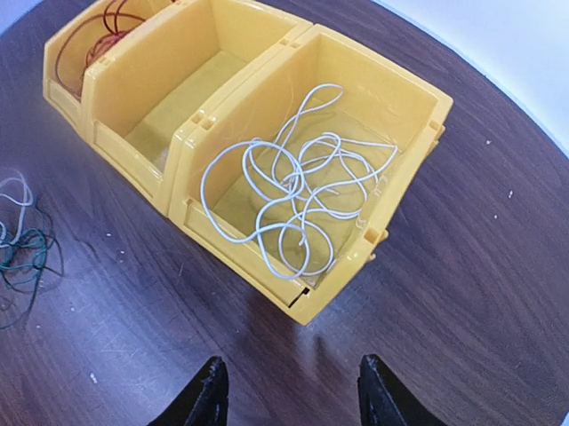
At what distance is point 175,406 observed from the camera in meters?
0.06

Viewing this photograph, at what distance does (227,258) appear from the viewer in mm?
190

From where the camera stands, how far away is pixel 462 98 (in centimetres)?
28.1

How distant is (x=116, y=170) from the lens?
0.25 metres

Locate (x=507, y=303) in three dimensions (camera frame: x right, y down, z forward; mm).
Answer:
(192, 81, 209)

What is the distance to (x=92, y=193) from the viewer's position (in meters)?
0.24

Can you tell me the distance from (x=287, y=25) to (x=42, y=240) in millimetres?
298

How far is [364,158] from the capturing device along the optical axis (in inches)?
9.68

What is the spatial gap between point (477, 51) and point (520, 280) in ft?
0.96

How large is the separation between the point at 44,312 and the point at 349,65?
1.112ft

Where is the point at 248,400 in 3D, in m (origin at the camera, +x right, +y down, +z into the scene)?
(-0.029, 0.138, 0.188)

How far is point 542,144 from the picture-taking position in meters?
0.27

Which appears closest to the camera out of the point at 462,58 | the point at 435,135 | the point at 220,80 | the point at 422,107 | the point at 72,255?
the point at 435,135

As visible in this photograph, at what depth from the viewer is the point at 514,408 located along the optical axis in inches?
6.90

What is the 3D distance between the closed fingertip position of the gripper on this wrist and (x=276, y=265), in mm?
89

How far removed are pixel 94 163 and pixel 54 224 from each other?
7.3 centimetres

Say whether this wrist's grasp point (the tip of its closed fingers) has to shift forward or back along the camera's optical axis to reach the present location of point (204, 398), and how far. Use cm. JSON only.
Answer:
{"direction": "back", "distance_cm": 2.5}

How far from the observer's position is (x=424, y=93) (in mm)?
185

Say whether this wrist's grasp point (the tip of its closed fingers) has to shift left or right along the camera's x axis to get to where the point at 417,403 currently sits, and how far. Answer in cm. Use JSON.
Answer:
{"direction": "right", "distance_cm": 3.0}

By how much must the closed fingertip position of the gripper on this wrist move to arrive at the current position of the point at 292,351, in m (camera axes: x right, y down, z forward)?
(0.001, 0.047, 0.109)

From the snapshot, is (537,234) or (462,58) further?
(462,58)

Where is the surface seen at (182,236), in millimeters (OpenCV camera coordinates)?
(-84, 20, 229)

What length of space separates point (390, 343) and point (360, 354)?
0.03 meters

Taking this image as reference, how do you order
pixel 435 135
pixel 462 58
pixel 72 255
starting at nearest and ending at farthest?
pixel 435 135, pixel 72 255, pixel 462 58

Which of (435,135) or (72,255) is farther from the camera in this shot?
(72,255)

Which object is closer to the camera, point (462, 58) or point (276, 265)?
point (276, 265)

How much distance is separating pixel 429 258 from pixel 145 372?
24.2cm
